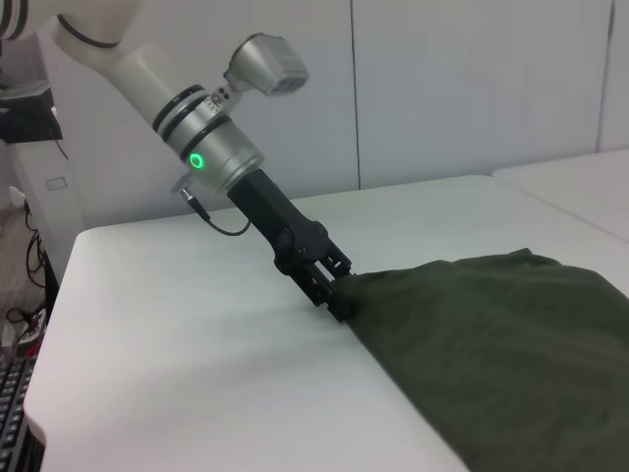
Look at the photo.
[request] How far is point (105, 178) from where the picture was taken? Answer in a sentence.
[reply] It's about 0.790 m away.
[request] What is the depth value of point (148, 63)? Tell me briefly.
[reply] 0.464 m from the camera.
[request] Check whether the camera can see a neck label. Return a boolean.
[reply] False
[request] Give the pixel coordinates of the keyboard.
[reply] (15, 414)
